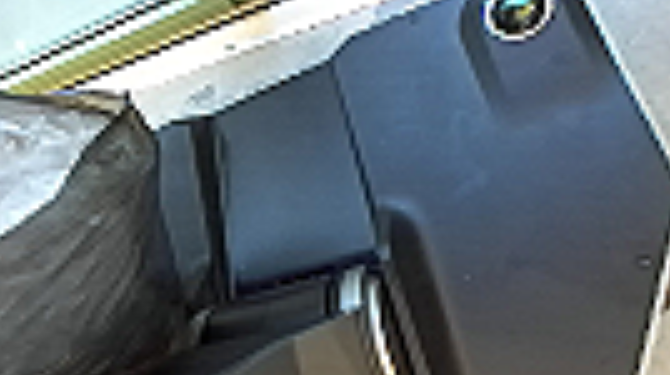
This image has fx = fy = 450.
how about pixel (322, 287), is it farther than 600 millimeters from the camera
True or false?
false

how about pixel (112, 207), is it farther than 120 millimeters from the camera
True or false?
true

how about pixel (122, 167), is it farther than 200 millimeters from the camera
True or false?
true

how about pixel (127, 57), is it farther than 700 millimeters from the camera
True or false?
true

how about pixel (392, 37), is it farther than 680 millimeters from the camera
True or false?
false

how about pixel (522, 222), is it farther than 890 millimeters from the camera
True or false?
false

